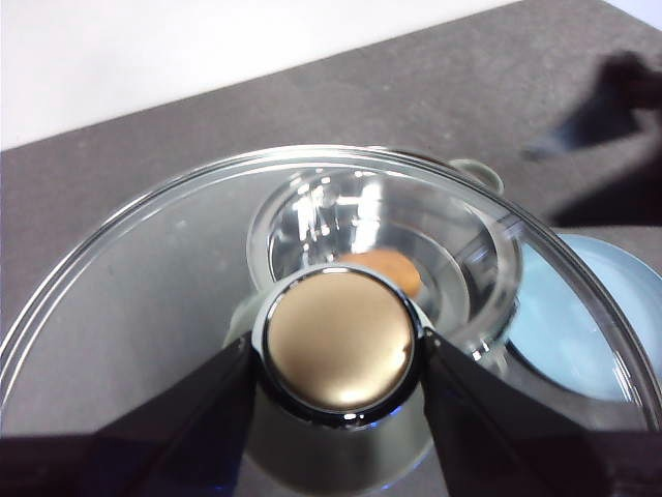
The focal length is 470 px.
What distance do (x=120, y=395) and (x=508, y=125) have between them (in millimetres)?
631

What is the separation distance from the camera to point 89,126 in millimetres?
721

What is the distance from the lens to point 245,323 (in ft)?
0.504

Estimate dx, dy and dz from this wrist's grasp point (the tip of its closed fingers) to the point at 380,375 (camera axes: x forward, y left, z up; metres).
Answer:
(-0.026, -0.010, -0.002)

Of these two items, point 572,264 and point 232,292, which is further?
point 232,292

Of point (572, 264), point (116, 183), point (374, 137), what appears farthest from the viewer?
point (374, 137)

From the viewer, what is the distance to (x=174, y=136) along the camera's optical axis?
711 millimetres

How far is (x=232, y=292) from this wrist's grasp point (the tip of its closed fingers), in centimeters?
38.9

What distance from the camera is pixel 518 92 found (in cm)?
77.1

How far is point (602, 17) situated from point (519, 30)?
189 mm

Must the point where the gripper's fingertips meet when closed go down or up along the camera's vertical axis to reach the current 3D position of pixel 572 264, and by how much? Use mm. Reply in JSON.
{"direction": "up", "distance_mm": 21}

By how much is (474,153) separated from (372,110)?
174 millimetres

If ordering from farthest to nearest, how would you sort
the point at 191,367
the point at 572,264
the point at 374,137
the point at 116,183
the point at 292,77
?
the point at 292,77 > the point at 374,137 > the point at 116,183 > the point at 191,367 > the point at 572,264

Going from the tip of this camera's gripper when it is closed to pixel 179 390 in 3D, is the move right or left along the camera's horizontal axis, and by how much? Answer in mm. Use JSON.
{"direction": "left", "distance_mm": 32}

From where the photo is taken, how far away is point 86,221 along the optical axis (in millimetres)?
605

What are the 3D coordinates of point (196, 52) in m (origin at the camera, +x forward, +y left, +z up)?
(0.720, 0.217, 0.300)

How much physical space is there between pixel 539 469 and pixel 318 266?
7.1 centimetres

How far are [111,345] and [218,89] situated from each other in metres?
0.464

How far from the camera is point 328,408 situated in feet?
0.336

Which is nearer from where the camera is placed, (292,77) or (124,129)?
(124,129)

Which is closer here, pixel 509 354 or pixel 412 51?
pixel 509 354

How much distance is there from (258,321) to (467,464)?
56mm

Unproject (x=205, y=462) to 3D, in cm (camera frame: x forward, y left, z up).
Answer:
(9.0, 2.5, -4.1)

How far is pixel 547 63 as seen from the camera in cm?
82.3

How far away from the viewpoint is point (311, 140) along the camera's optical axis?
69.6 cm

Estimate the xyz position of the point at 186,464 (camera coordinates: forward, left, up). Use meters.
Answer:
(0.082, 0.026, -0.037)

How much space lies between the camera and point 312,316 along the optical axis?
0.375ft
